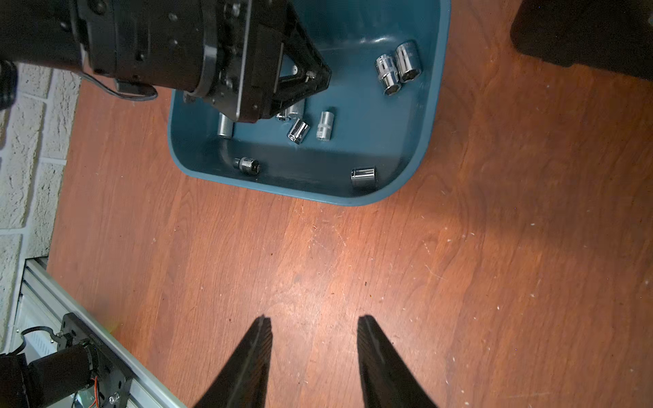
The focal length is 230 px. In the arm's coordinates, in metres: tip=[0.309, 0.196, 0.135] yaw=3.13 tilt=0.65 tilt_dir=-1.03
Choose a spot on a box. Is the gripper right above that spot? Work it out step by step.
Box: at (300, 193)
Where the gripper would land: (370, 271)
Gap right in the picture ~ -0.039 m
Gap up in the picture ~ 0.062 m
Picture right, in the arm's axes = (cos(yaw), sin(yaw)) = (cos(3.13), sin(3.13)) = (-1.000, 0.012)
Picture up, in the arm's axes = (-sin(yaw), cos(yaw)) = (-0.012, -1.000)
Move = gap right * picture right + gap up * picture up = -0.039 * (-1.000, 0.012) + 0.062 * (-0.012, -1.000) = (0.038, -0.062) m
Goal = tip + move = (0.309, 0.196) + (0.038, -0.062) = (0.347, 0.134) m
Distance to move = sqrt(0.038**2 + (-0.062)**2) = 0.073 m
Lined up (within 0.02 m)? 0.073 >= 0.02, so no
